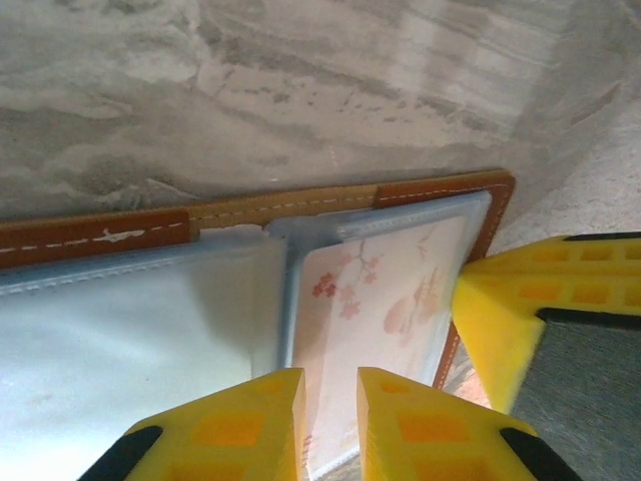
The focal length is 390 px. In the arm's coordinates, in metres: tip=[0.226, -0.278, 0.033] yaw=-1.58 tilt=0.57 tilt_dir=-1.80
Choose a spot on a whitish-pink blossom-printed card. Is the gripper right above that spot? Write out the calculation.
Whitish-pink blossom-printed card: at (386, 291)
Going straight down, the gripper lands at: (305, 354)
Gap right in the picture ≈ 0.026 m
Gap up in the picture ≈ 0.010 m
Picture right, in the arm's axes = (cos(yaw), sin(yaw)) = (cos(-1.58), sin(-1.58)) = (-0.009, -1.000)
Picture up, in the arm's axes = (-sin(yaw), cos(yaw)) = (1.000, -0.009)
Move = gap right × picture right + gap up × picture up = 0.026 × (-0.009, -1.000) + 0.010 × (1.000, -0.009) = (0.010, -0.026) m
New position = tip + move = (0.226, -0.278) + (0.010, -0.026) = (0.236, -0.304) m
Distance to move = √(0.010² + (-0.026)²) = 0.028 m
Lined up (within 0.02 m)? 0.028 ≥ 0.02, so no
